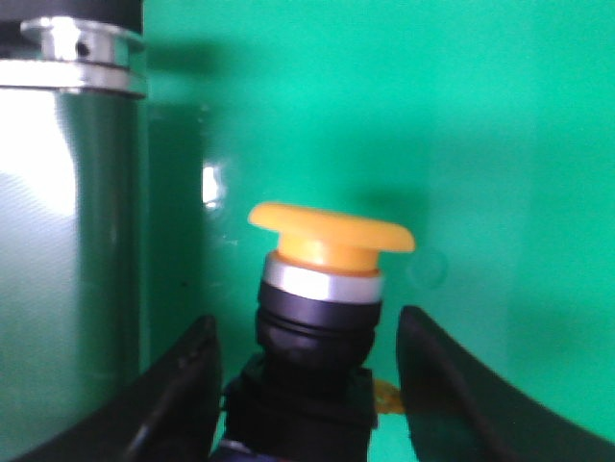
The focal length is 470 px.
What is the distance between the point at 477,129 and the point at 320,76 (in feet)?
0.216

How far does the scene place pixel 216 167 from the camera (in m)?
0.182

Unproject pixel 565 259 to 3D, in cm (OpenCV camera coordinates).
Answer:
(10.8, 1.6, 19.8)

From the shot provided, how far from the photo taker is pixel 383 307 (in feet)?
0.631

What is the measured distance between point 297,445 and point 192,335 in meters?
0.032

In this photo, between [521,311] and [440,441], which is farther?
[521,311]

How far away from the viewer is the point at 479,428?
7.1cm

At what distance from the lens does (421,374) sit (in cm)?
8.3

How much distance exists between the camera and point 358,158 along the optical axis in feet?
0.611

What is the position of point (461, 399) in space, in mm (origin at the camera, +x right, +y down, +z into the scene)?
(25, 29, 76)

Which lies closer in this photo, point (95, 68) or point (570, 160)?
point (95, 68)

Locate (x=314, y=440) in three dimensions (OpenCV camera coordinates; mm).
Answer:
(2, 45, 97)

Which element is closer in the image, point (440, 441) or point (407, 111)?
point (440, 441)

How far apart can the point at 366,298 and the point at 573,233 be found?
0.132 meters

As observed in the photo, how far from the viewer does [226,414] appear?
74 millimetres

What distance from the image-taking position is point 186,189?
0.181 m

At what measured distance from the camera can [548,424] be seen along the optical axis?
0.069m

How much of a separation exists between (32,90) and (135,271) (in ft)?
0.162

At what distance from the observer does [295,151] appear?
18.4 centimetres

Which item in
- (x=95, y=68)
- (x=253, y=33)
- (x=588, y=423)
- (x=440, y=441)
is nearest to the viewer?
(x=440, y=441)

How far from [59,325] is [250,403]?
0.052 metres

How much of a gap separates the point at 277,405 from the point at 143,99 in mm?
84

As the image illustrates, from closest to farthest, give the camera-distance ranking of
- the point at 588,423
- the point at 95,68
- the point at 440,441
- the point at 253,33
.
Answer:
the point at 440,441 < the point at 95,68 < the point at 253,33 < the point at 588,423
